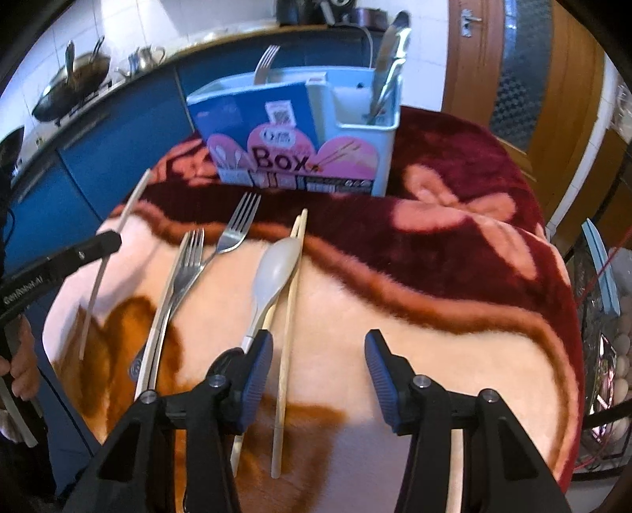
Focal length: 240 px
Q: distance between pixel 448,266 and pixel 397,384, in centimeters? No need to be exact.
They're about 12 cm apart.
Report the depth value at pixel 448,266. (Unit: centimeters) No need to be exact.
The camera is 16 cm from pixel 448,266.
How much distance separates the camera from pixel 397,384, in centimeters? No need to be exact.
Looks like 8 cm.
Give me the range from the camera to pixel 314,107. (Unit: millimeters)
It's roughly 143 mm from the lens.
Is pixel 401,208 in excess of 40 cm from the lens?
no
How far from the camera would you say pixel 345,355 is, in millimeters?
About 132 mm.
